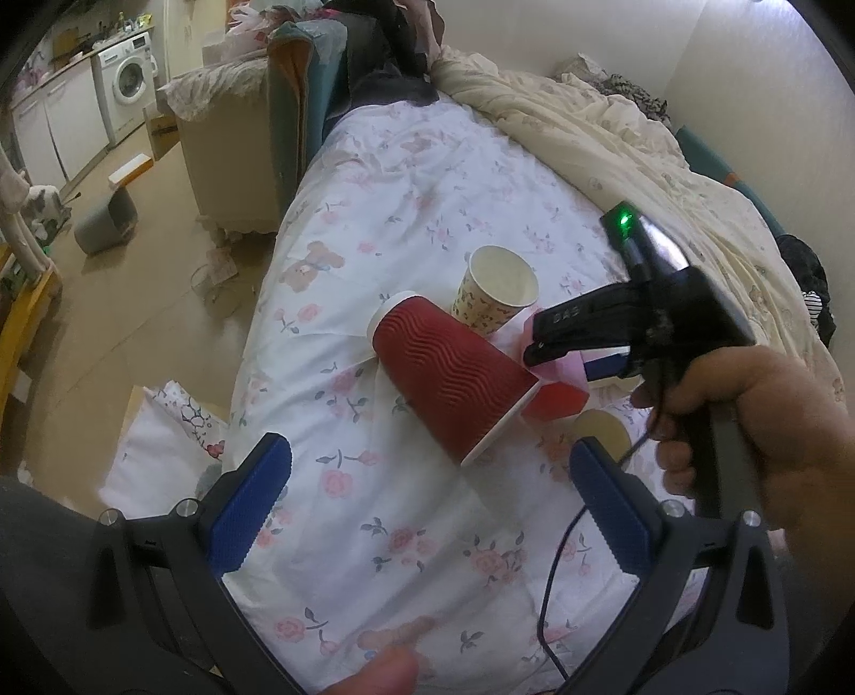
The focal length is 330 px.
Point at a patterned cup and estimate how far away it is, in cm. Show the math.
Pixel: (496, 294)
Opposite edges: (465, 272), (522, 310)
Size in pixels = √((522 − 465)² + (310 − 272)²) = 69 px
Actual size ≈ 5.8 cm
Depth = focal length × actual size ÷ size in pixels = 330 × 5.8 ÷ 69 = 27.7 cm
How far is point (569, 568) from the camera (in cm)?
21.7
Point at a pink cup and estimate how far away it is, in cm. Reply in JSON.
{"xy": [555, 395], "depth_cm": 26.1}
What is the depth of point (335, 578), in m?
0.167
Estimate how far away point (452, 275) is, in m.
0.353
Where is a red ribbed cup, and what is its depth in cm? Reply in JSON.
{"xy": [454, 385], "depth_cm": 21.6}
